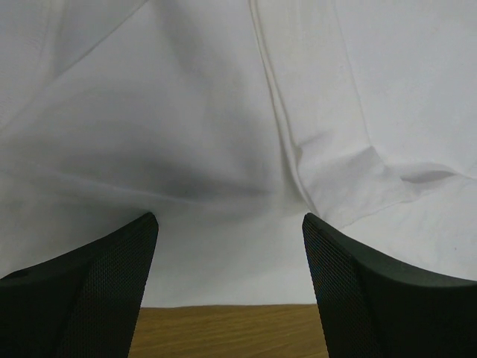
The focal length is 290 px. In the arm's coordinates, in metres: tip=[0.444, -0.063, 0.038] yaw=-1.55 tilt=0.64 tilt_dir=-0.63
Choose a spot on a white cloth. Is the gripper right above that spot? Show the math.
White cloth: at (220, 117)
Going straight down, the gripper lands at: (216, 205)
Offset right in the image: about 0.004 m
Offset up in the image: about 0.049 m
Image right, in the arm's axes = (cos(yaw), sin(yaw)) = (cos(-1.55), sin(-1.55)) = (0.021, -1.000)
Image up, in the arm's axes = (-sin(yaw), cos(yaw)) = (1.000, 0.021)
Move = offset right * image right + offset up * image up = 0.004 * (0.021, -1.000) + 0.049 * (1.000, 0.021) = (0.049, -0.003) m
New position = tip + move = (0.444, -0.063) + (0.049, -0.003) = (0.493, -0.066) m
Distance to move = sqrt(0.049^2 + (-0.003)^2) = 0.049 m
Lined up (within 0.02 m)? 0.049 >= 0.02, so no
